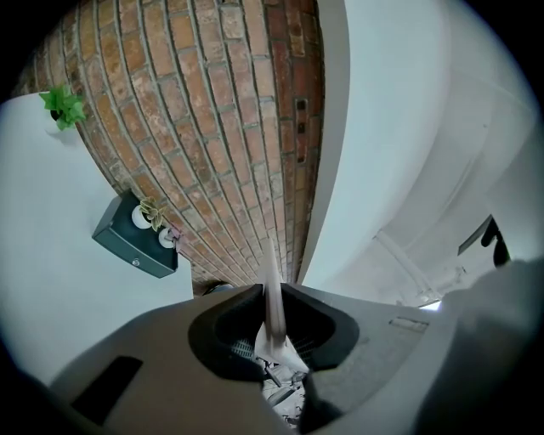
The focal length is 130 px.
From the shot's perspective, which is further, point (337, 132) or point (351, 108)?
point (337, 132)

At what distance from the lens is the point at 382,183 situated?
2.073 ft

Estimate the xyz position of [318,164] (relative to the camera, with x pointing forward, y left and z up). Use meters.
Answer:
(0.530, -0.204, 0.237)

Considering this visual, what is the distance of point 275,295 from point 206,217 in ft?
1.516

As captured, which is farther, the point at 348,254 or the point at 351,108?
the point at 348,254

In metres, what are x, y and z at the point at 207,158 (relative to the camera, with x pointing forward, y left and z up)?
(0.343, 0.194, 0.178)

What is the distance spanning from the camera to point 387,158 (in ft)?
1.579

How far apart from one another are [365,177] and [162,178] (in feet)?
2.575

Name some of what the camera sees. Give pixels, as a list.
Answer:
- calculator (272, 285)

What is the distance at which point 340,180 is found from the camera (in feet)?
1.434

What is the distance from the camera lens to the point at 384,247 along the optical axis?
159.8 centimetres

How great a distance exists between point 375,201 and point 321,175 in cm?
59.6

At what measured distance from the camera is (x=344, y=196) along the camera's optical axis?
1.722ft

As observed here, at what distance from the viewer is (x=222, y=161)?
0.367 m

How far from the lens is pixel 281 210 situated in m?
0.633

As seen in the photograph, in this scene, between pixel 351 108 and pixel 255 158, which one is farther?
pixel 255 158

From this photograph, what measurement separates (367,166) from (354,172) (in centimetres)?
8.7

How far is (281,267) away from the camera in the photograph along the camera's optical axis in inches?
44.89
